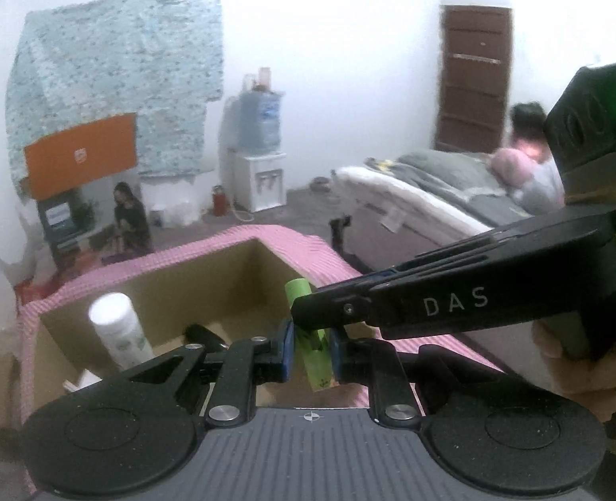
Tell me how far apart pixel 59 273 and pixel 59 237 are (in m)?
0.144

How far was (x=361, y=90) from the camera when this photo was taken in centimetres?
196.5

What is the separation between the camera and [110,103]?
3.779ft

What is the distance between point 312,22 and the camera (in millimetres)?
1529

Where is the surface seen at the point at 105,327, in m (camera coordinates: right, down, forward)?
(-0.190, 0.071, 0.228)

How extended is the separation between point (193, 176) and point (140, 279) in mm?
1483

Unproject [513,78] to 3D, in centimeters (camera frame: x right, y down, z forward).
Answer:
(172.1, -146.8, 177.7)

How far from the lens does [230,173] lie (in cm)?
172.8

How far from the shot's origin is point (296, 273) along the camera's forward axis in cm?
31.2

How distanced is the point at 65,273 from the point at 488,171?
61.96 inches

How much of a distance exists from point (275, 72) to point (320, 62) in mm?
334

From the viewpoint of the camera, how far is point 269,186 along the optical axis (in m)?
1.714

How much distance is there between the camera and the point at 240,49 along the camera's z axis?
1405mm

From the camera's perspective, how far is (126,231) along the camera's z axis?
977mm

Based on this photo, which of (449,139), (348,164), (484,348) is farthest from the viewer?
(449,139)

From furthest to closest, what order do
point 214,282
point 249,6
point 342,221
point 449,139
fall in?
point 449,139
point 249,6
point 342,221
point 214,282

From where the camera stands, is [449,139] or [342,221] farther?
[449,139]

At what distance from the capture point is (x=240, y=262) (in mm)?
367

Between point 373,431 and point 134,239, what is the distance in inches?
46.32

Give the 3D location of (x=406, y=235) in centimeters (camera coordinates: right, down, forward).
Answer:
(23.3, -3.5, 68.5)

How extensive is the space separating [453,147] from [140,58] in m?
2.653

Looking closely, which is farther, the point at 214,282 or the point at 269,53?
the point at 269,53

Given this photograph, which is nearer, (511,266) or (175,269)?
(511,266)
